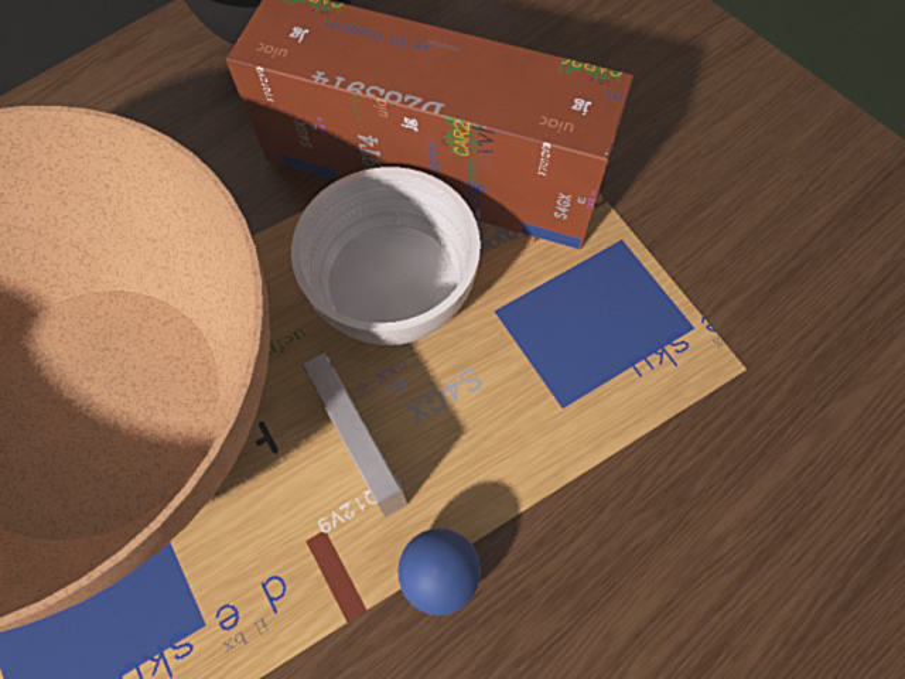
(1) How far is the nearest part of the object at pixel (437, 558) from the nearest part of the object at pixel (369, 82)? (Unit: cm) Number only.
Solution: 19
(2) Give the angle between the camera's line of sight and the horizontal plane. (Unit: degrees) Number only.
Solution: 67
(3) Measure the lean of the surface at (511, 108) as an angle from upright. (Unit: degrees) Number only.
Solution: 90
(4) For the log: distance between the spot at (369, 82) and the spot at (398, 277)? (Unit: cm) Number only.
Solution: 11
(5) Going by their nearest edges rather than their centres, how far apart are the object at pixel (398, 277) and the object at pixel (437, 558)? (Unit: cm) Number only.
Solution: 10
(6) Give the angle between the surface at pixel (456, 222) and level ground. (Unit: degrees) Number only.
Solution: 81
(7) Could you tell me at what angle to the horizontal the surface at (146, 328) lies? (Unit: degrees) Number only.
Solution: 0
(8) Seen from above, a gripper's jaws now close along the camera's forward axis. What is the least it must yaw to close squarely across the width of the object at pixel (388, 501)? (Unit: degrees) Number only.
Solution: 59
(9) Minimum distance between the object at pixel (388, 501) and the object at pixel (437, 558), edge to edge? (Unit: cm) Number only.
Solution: 2
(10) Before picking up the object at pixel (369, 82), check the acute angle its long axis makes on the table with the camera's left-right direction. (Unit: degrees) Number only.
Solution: 19
